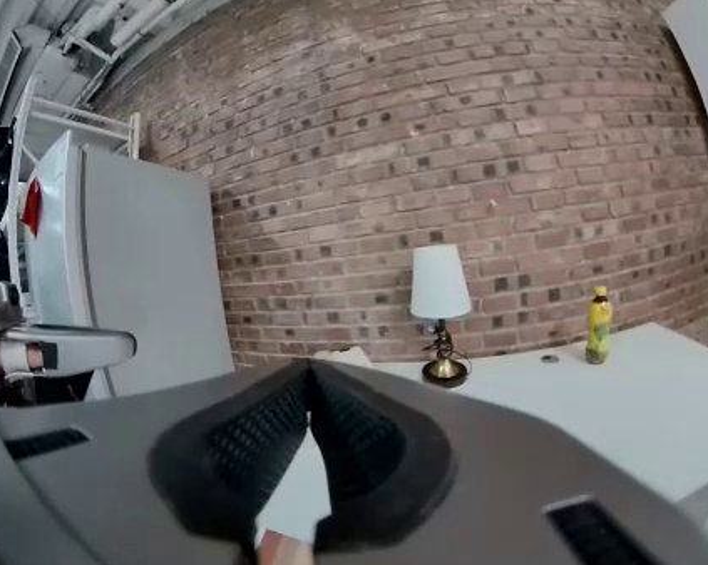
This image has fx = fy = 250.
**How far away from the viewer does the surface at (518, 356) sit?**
The surface at (518, 356) sits about 0.760 metres away.

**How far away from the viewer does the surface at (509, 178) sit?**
The surface at (509, 178) sits about 0.687 metres away.

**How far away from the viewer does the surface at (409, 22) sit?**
The surface at (409, 22) sits about 0.612 metres away.

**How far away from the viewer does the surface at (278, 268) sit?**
The surface at (278, 268) sits about 0.898 metres away.

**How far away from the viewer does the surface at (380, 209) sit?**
The surface at (380, 209) sits about 0.786 metres away.

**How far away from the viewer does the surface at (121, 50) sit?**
The surface at (121, 50) sits about 0.666 metres away.

